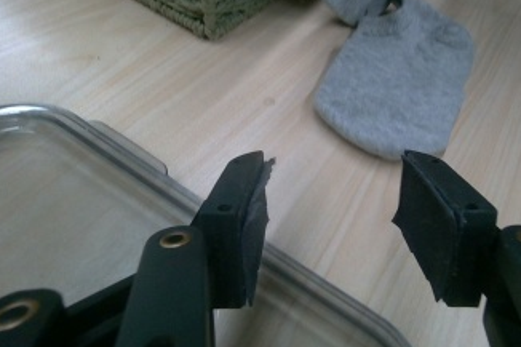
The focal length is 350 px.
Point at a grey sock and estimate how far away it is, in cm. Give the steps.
Pixel: (389, 96)
Edges: (346, 44), (455, 116)
Span in the image = √((455 - 346)² + (116 - 44)²) = 131 px
Physical span ≈ 7.8 cm
Distance = focal length × physical span / span in the image = 350 × 7.8 / 131 = 20.8 cm
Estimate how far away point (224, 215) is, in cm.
7.1
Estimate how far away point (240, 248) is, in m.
0.072
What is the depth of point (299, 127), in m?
0.175
